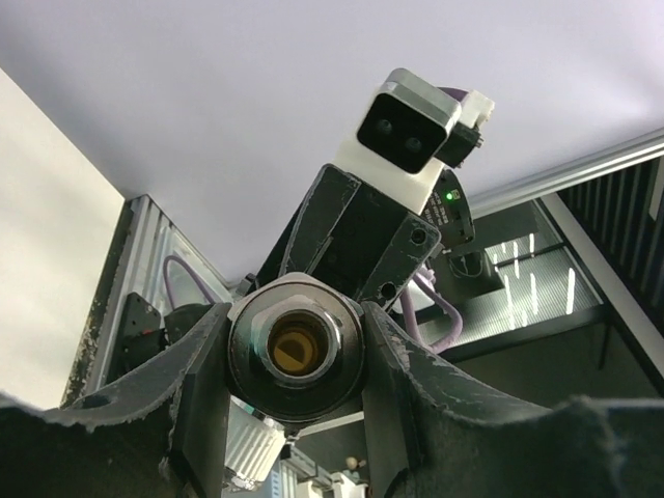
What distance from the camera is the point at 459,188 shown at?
314mm

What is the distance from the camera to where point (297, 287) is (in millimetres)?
125

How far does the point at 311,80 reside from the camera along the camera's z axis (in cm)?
65.8

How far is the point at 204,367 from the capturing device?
9.0cm

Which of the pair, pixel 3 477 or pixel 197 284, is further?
pixel 197 284

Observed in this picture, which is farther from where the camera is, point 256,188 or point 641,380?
point 641,380

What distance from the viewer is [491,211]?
876mm

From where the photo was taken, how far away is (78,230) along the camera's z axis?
1.880 ft

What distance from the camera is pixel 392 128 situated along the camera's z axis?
0.781 feet

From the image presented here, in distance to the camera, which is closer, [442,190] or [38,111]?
[442,190]

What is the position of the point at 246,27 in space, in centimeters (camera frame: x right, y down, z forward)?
(-11.5, -29.7, 59.2)

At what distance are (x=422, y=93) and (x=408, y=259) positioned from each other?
0.274 ft

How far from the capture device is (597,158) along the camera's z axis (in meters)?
0.833

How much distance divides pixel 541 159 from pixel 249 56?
54.5 cm

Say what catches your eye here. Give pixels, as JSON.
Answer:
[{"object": "metal fitting", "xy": [297, 348]}]

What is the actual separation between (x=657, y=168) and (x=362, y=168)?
3561mm

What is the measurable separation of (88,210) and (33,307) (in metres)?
0.184

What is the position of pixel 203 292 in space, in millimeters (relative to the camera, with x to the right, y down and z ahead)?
(-245, 82, 839)
